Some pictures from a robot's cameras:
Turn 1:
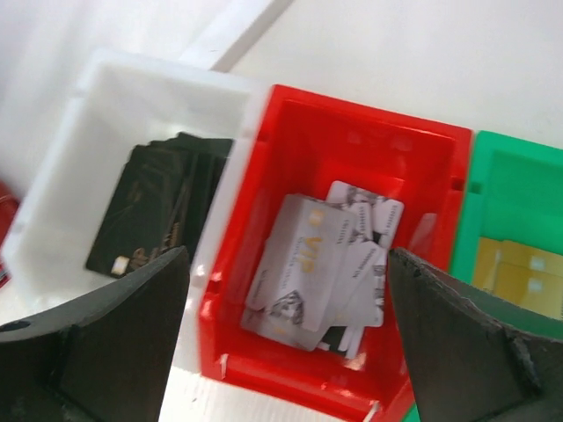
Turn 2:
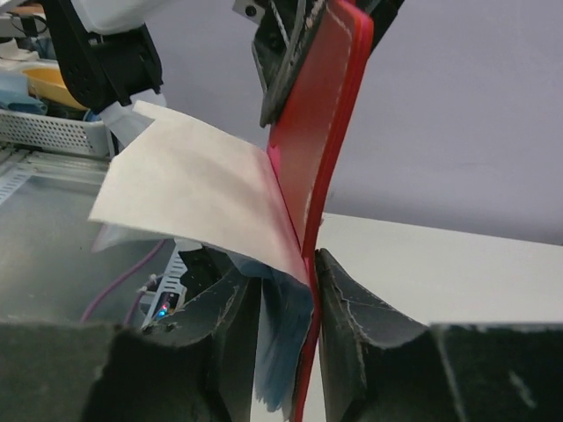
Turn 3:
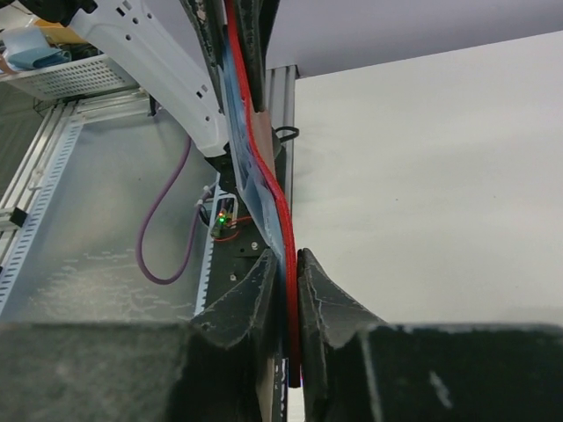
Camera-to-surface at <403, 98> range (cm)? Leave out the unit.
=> 62
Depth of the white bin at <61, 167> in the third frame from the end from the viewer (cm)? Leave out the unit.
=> 23
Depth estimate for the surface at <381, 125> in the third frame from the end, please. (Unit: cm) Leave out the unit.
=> 22
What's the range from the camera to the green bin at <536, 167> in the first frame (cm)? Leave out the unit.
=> 21
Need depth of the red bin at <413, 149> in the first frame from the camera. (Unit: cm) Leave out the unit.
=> 24
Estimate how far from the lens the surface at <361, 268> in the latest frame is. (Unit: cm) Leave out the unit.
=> 49
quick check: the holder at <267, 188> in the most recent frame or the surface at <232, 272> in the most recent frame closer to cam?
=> holder at <267, 188> in the most recent frame
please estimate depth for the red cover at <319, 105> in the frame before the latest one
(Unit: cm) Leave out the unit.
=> 11
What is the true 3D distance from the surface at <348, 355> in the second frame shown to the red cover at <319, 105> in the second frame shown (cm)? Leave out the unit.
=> 7
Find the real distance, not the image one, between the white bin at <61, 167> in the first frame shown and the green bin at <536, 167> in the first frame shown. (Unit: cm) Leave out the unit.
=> 28
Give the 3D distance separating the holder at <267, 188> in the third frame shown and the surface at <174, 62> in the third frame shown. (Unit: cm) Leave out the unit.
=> 32
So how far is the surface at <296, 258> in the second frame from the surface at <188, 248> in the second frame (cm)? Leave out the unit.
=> 39
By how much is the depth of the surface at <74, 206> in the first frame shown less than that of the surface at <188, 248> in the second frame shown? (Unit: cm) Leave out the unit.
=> 24
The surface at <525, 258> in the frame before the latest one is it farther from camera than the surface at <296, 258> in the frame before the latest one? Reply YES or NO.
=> YES
